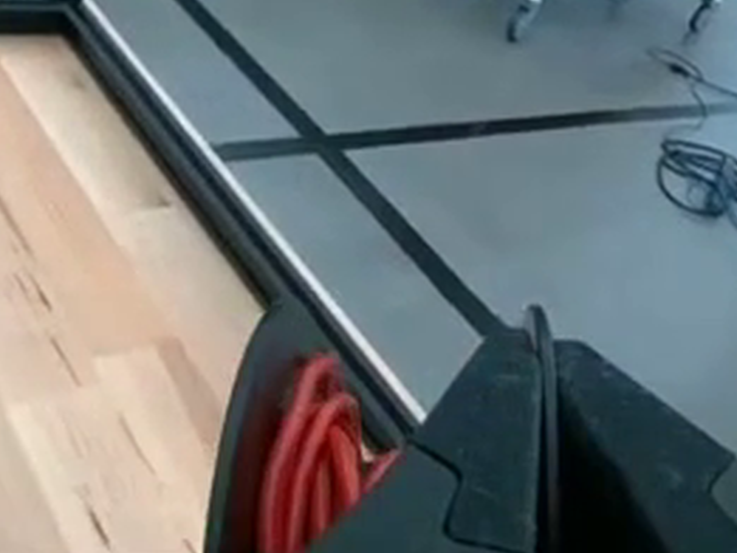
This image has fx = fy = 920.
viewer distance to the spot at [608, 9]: 3503mm
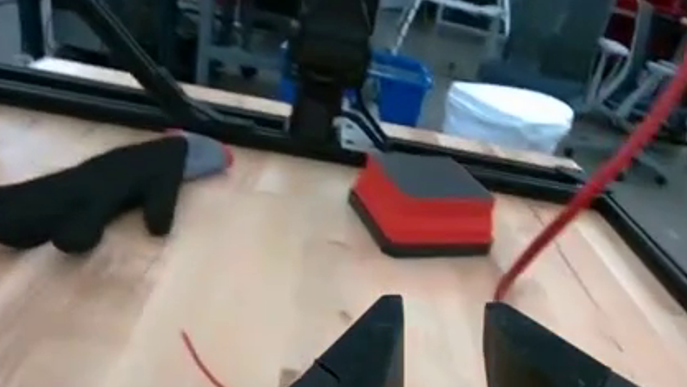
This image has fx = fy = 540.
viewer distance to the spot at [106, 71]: 741mm
